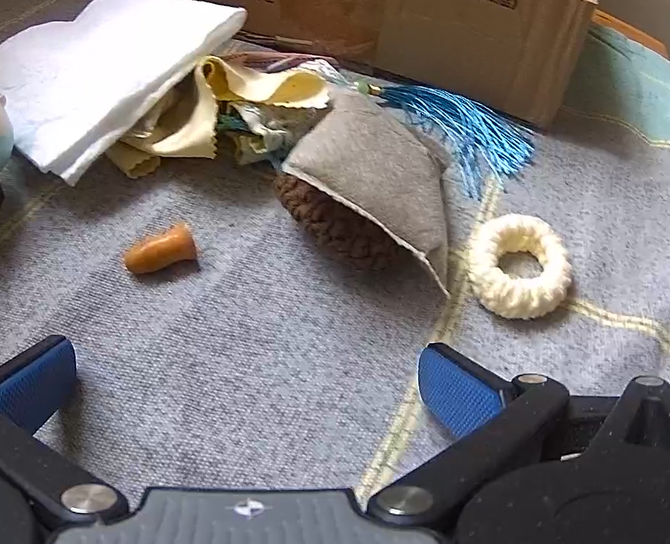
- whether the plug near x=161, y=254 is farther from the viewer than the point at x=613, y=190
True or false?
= false
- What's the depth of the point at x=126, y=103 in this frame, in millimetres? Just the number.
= 183
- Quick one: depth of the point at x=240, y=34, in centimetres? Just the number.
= 27.6
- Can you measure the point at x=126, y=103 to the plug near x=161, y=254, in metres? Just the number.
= 0.063
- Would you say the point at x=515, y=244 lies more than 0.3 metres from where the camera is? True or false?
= false
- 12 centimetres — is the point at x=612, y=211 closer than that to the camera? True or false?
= false
